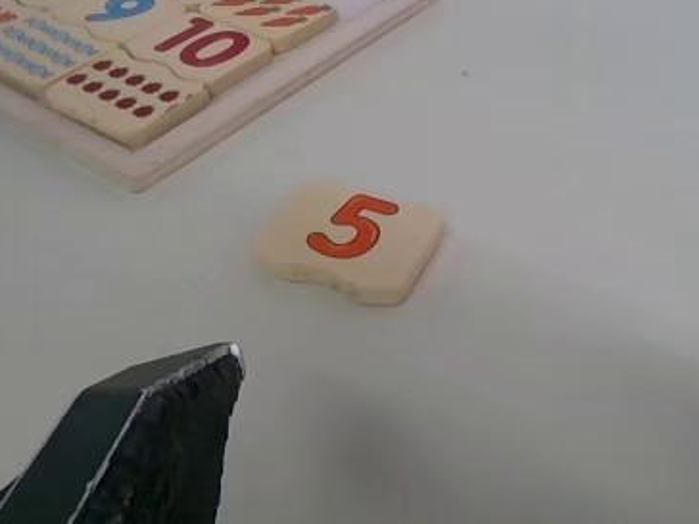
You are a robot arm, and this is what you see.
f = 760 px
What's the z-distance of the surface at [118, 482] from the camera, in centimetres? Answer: About 7 cm.
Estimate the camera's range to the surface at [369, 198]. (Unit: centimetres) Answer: About 17 cm.
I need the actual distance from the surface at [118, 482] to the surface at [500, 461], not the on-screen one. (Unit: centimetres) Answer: About 7 cm.
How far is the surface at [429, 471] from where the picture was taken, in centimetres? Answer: About 12 cm.
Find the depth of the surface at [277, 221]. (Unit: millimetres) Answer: About 169 mm.
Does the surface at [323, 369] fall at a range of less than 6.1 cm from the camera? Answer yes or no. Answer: No.
